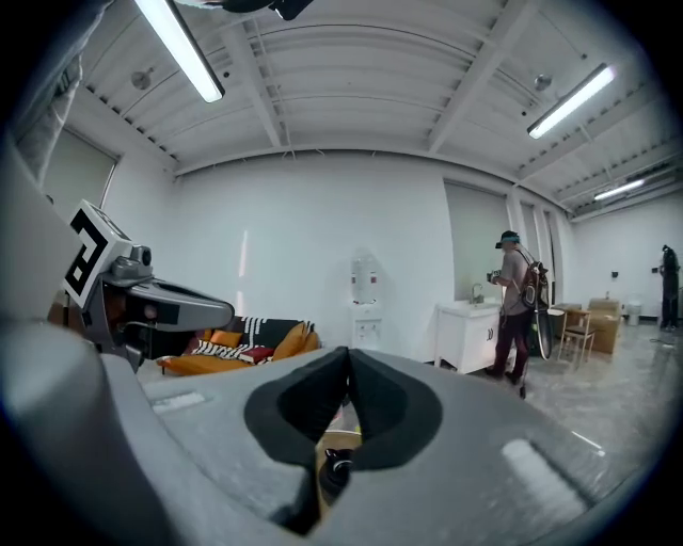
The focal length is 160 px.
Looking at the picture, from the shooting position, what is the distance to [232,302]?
5.443 feet

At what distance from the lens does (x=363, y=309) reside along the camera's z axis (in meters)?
1.449

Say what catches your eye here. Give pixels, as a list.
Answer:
- teapot (334, 469)

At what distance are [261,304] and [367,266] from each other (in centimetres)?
123.9

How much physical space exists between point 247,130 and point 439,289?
3.043 m

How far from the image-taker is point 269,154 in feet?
5.796

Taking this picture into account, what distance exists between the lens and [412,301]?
5.665 ft

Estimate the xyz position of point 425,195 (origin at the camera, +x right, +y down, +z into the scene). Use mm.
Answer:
(1015, -928, 1827)

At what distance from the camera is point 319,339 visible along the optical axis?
1.676 meters

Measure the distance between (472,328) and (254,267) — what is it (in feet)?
7.774

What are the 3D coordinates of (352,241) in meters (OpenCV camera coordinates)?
(0.081, -0.298, 1.748)

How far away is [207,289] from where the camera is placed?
5.392 ft

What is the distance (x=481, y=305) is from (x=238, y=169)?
3549mm

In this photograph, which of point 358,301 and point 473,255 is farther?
point 473,255

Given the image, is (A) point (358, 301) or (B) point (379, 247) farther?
(B) point (379, 247)

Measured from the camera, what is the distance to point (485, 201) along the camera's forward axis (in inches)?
77.72

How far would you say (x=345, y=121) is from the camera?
146.7 cm
